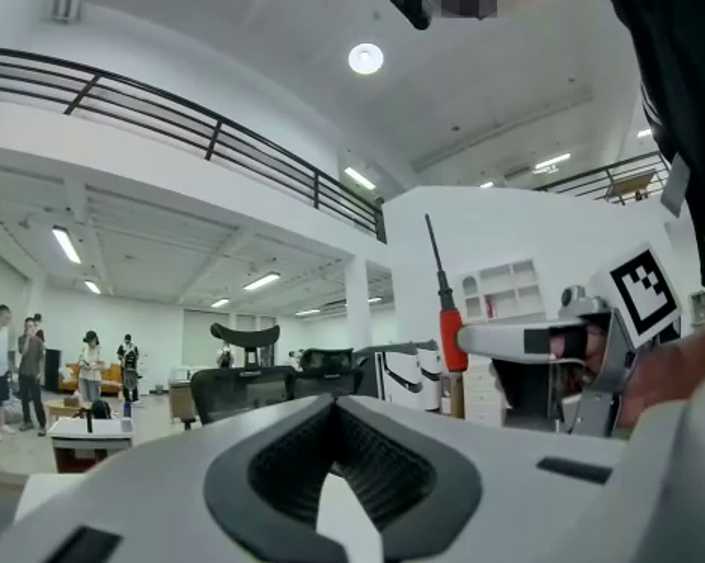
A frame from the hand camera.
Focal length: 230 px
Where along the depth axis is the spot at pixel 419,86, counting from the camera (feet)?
12.4ft or so.
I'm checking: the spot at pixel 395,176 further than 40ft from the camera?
no
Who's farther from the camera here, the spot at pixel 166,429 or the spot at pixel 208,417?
The spot at pixel 166,429 is further.
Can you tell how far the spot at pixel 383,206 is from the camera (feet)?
Roughly 13.9ft from the viewpoint.
